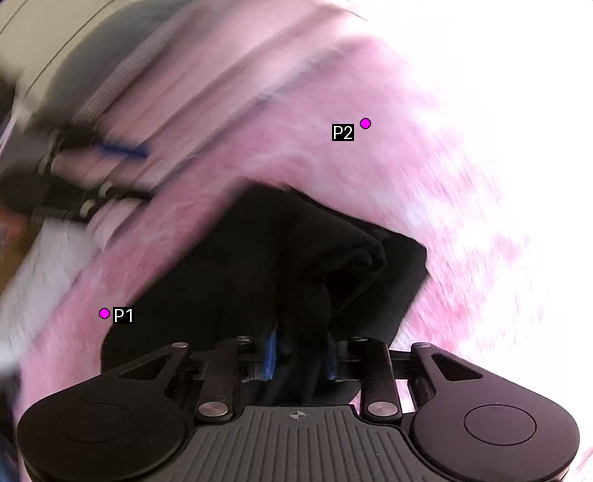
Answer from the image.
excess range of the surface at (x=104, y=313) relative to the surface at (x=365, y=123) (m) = 0.091
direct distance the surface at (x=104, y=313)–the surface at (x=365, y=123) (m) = 0.555
